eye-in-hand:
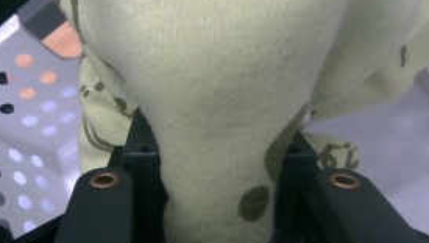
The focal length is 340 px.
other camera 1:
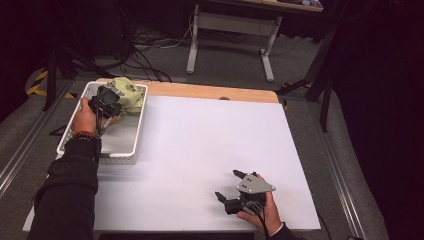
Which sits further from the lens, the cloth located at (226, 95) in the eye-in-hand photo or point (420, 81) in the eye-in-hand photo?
Between point (420, 81) in the eye-in-hand photo and the cloth located at (226, 95) in the eye-in-hand photo, the one lying at greater depth is point (420, 81) in the eye-in-hand photo.
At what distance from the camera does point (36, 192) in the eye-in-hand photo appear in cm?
Point (36, 192) in the eye-in-hand photo has a depth from the camera of 17.6 cm.
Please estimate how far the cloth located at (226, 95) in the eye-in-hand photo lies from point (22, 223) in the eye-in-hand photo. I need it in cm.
The distance of the cloth located at (226, 95) in the eye-in-hand photo from point (22, 223) in the eye-in-hand photo is about 14.6 cm.
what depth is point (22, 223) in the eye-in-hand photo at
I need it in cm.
Along the camera's viewing axis, point (22, 223) in the eye-in-hand photo is 15.6 cm out.
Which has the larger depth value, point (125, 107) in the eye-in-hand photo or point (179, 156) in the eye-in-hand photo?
Of point (125, 107) in the eye-in-hand photo and point (179, 156) in the eye-in-hand photo, the camera is farther from point (125, 107) in the eye-in-hand photo.
